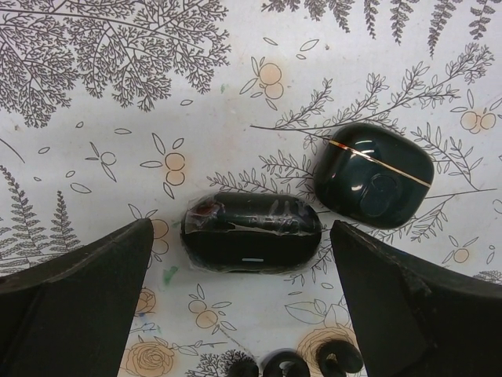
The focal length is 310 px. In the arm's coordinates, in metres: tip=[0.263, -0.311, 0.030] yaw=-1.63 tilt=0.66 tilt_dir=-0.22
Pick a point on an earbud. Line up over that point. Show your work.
Earbud: at (347, 360)
Going straight down, the gripper lands at: (242, 228)
Gap right in the image ≈ 0.063 m
Gap up in the image ≈ -0.085 m
Image right, in the arm's axes = (cos(yaw), sin(yaw)) = (cos(-1.63), sin(-1.63)) = (-0.059, -0.998)
Image up, in the arm's axes = (-sin(yaw), cos(yaw)) = (0.998, -0.059)
Move = gap right × image right + gap up × image up = 0.063 × (-0.059, -0.998) + (-0.085) × (0.998, -0.059) = (-0.089, -0.058) m
Target = tip + move = (0.263, -0.311) + (-0.089, -0.058) = (0.174, -0.369) m
Length of the move = √((-0.089)² + (-0.058)²) = 0.106 m
Lined up to begin with (within 0.02 m)? 0.106 ≥ 0.02, so no
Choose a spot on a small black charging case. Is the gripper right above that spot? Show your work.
Small black charging case: at (373, 177)
Going straight down, the gripper lands at: (242, 228)
Gap right in the image ≈ 0.056 m
Gap up in the image ≈ 0.027 m
Image right, in the arm's axes = (cos(yaw), sin(yaw)) = (cos(-1.63), sin(-1.63)) = (-0.059, -0.998)
Image up, in the arm's axes = (-sin(yaw), cos(yaw)) = (0.998, -0.059)
Move = gap right × image right + gap up × image up = 0.056 × (-0.059, -0.998) + 0.027 × (0.998, -0.059) = (0.024, -0.057) m
Target = tip + move = (0.263, -0.311) + (0.024, -0.057) = (0.287, -0.368) m
Length of the move = √(0.024² + (-0.057)²) = 0.062 m
Lined up (within 0.02 m)? 0.062 ≥ 0.02, so no
